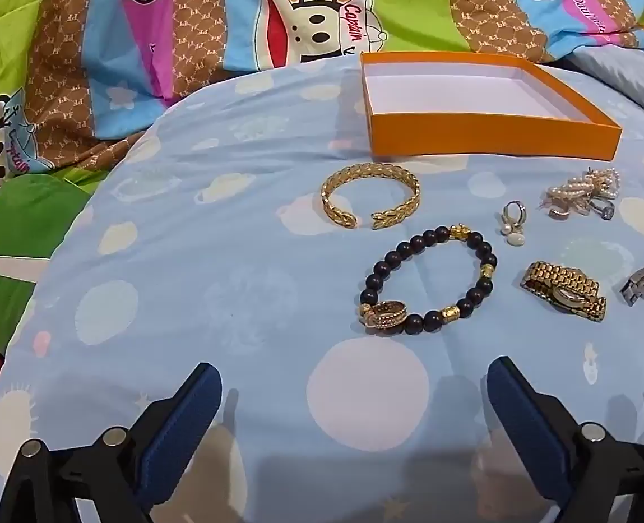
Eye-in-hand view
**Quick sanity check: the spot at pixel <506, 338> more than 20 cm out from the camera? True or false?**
False

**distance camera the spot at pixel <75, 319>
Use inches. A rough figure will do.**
About 7 in

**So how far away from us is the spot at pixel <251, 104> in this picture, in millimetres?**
About 344 mm

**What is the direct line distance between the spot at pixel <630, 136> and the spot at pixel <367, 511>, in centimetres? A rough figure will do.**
About 39 cm

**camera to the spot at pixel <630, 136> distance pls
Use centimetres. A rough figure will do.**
About 23 cm

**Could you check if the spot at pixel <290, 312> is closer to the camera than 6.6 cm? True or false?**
False

